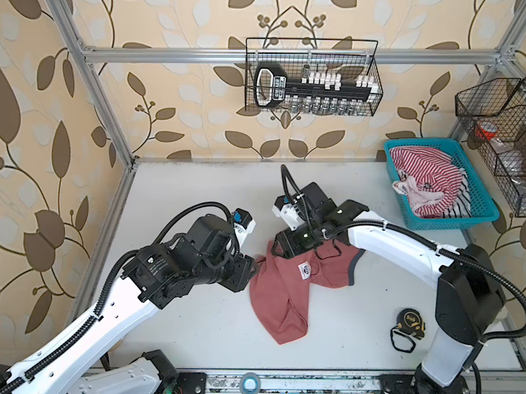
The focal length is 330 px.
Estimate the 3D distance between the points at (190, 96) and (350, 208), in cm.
67.1
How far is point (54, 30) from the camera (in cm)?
86.1
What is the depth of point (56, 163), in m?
0.85
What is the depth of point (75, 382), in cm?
41.8
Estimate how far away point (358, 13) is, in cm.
85.6
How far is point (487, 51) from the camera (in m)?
0.93
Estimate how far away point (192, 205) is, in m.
0.65
